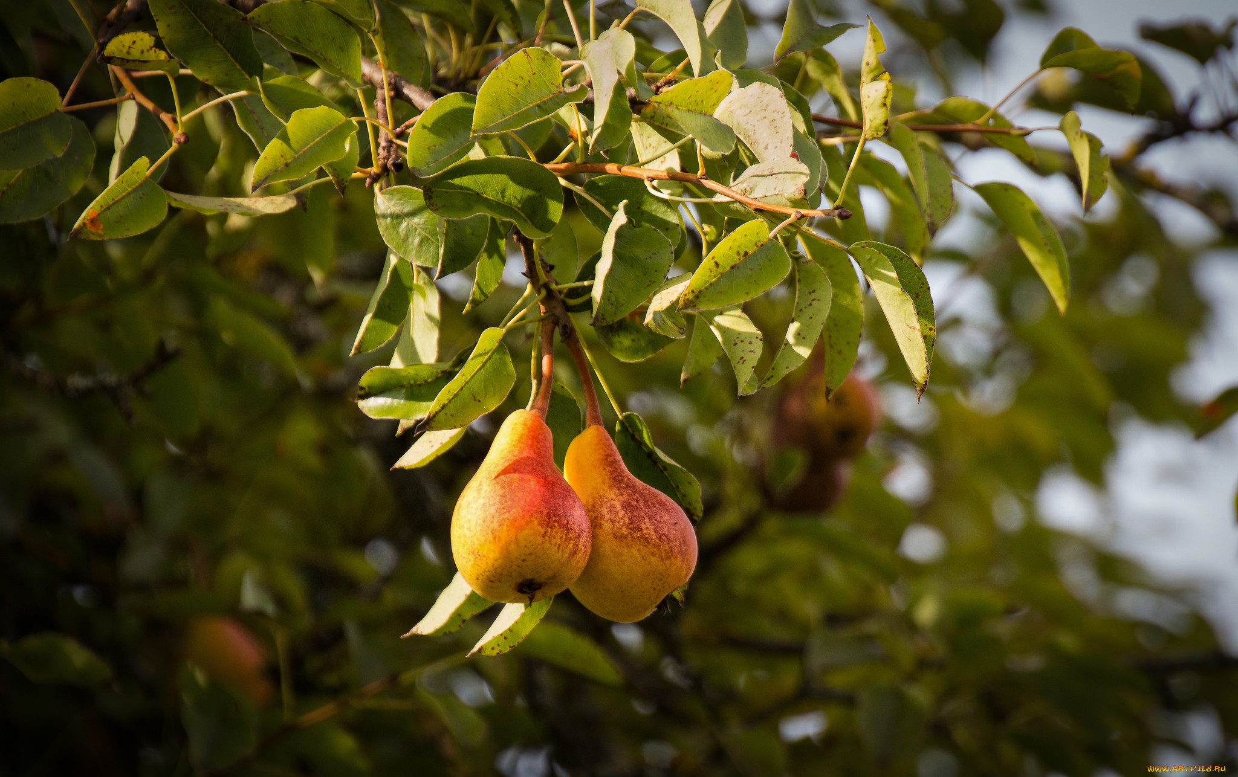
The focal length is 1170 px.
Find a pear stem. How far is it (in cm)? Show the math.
Position in the image: (546, 370)
Edges: (541, 416), (551, 321)
Apparent span = √((551 − 541)² + (416 − 321)²) = 96 px
True span ≈ 4.4 cm
Depth = focal length × true span ÷ apparent span = 1170 × 4.4 ÷ 96 = 53.6 cm
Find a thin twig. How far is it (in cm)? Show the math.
Position in the image: (682, 179)
Edges: (544, 165), (848, 217)
Apparent span = √((848 − 544)² + (217 − 165)²) = 308 px
True span ≈ 13.4 cm
Depth = focal length × true span ÷ apparent span = 1170 × 13.4 ÷ 308 = 50.9 cm
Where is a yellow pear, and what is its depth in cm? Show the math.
Position in the image: (625, 530)
Edges: (578, 364), (650, 611)
Apparent span = √((650 − 578)² + (611 − 364)²) = 257 px
True span ≈ 11.0 cm
Depth = focal length × true span ÷ apparent span = 1170 × 11.0 ÷ 257 = 50.1 cm
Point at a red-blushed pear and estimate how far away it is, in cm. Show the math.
Position in the image: (521, 511)
Edges: (511, 600), (544, 325)
Apparent span = √((544 − 511)² + (600 − 325)²) = 277 px
True span ≈ 11.3 cm
Depth = focal length × true span ÷ apparent span = 1170 × 11.3 ÷ 277 = 47.7 cm
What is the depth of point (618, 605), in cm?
49.9
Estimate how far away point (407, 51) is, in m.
0.627
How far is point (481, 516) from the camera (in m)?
0.475
